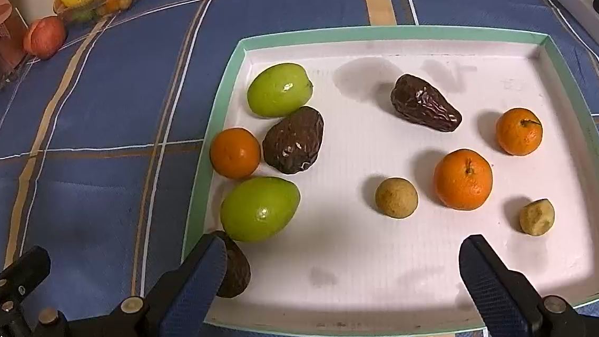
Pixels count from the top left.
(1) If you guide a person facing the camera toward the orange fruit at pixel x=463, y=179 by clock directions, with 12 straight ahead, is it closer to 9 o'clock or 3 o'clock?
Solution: 9 o'clock
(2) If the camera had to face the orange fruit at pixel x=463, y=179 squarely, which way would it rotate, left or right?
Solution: right
